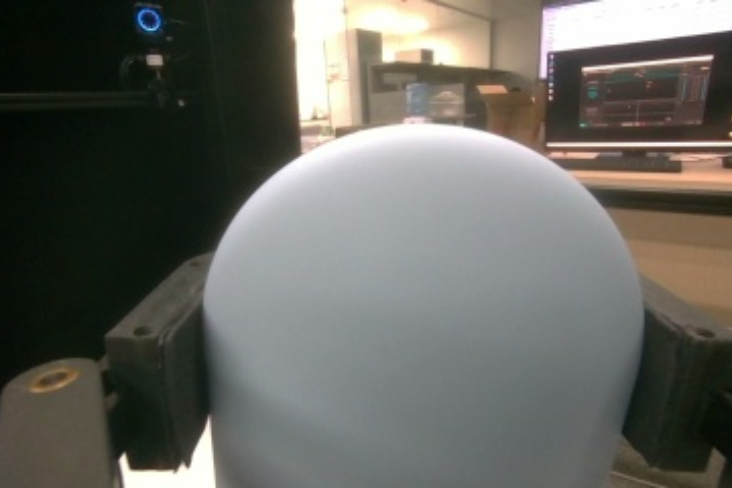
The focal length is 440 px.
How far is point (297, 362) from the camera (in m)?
0.069
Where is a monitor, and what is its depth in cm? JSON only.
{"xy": [651, 96], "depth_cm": 151.9}
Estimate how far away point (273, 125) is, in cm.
134.2
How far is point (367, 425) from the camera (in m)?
0.067
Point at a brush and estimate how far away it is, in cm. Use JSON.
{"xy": [421, 314], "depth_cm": 6.6}
